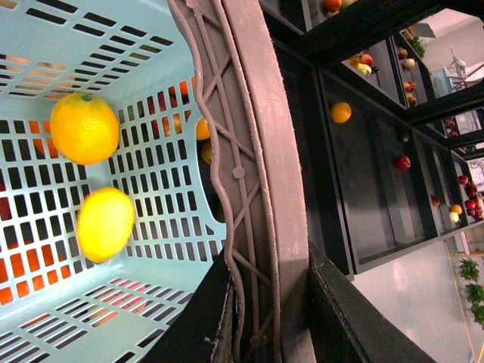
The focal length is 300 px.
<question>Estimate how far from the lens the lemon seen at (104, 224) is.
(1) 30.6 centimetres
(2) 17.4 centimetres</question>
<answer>1</answer>
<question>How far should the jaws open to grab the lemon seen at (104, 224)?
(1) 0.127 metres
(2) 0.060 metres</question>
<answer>2</answer>
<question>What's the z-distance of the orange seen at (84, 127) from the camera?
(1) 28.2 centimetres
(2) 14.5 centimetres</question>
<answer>1</answer>
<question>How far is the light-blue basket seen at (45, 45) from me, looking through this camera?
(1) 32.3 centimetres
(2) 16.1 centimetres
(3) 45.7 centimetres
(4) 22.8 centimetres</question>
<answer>4</answer>
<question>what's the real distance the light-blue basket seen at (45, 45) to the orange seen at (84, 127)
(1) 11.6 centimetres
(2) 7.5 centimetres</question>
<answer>2</answer>
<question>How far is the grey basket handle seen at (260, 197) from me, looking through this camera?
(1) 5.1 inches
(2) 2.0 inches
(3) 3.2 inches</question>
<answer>3</answer>
